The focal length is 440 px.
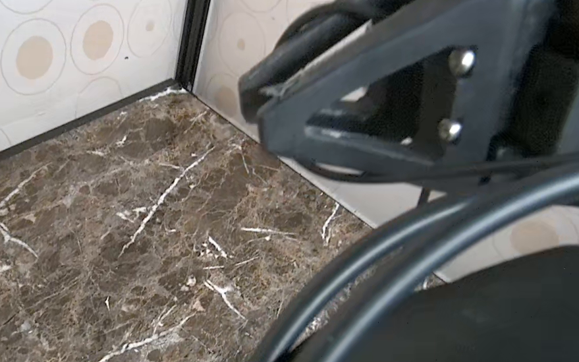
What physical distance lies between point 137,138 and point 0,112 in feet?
0.66

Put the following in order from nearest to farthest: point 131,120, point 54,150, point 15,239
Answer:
point 15,239, point 54,150, point 131,120

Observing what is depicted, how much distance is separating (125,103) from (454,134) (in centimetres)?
69.6

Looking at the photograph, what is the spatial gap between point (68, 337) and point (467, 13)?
460 mm

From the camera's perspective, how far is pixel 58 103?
2.222 ft

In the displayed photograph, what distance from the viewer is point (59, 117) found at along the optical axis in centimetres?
69.1

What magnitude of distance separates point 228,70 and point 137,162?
0.949 ft

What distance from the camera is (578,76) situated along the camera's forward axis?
0.15m

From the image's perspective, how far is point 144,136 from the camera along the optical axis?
0.72m

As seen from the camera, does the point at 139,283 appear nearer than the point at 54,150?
Yes

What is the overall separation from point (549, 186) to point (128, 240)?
1.792 feet

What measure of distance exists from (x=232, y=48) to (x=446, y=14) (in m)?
0.74

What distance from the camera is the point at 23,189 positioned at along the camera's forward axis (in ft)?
1.82

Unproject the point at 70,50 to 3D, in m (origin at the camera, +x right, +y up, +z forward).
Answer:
(-0.330, 0.180, 0.650)

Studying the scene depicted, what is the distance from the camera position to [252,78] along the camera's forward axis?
172 mm

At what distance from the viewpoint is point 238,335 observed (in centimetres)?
51.7

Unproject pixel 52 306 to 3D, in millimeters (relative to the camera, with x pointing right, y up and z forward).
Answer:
(-271, -133, 456)

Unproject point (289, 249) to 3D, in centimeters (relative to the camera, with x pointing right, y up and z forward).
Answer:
(-0.4, -9.7, 65.1)

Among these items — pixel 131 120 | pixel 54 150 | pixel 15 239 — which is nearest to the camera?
pixel 15 239

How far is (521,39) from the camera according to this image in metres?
0.15

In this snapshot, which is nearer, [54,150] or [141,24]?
[54,150]

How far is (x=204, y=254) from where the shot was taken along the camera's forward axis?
0.59 m
